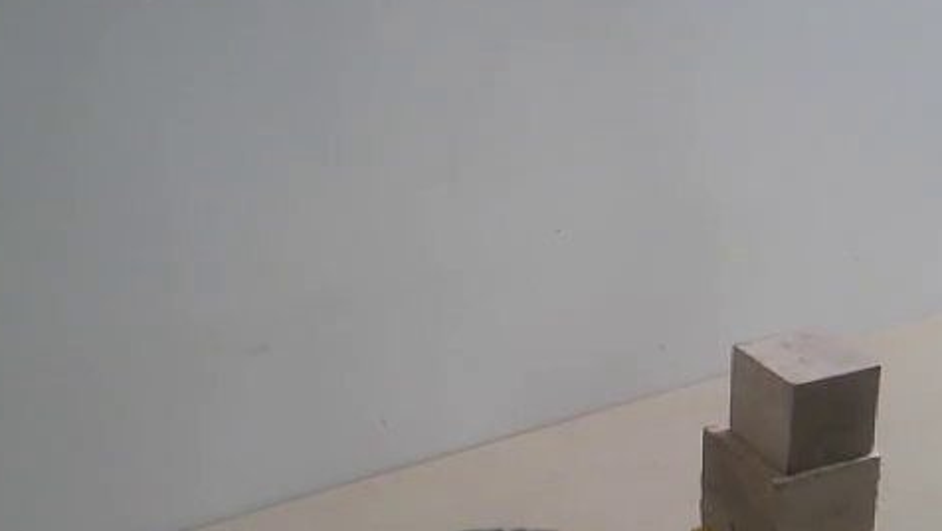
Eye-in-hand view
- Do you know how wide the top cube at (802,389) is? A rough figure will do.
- 54mm.
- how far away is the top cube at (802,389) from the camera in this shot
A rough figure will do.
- 351mm.
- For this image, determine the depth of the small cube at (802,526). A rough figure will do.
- 374mm.
